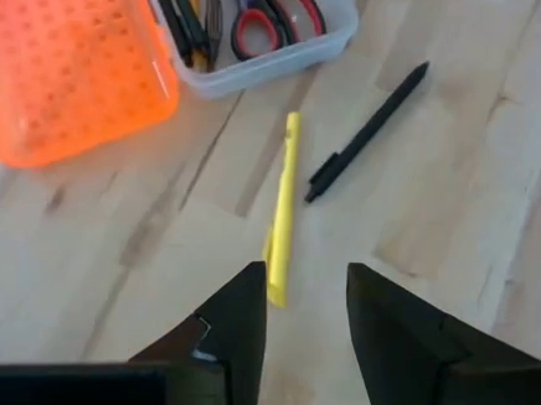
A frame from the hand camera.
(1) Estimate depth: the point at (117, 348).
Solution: Around 26.0cm.
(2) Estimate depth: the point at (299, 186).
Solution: Around 28.3cm.
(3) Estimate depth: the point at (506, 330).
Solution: Around 25.8cm.
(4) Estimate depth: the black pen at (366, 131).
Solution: Around 28.9cm.
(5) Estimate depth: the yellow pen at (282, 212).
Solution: Around 27.1cm.
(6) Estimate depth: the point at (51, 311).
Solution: Around 26.5cm.
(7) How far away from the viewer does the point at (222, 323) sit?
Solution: Estimated at 7.0cm.
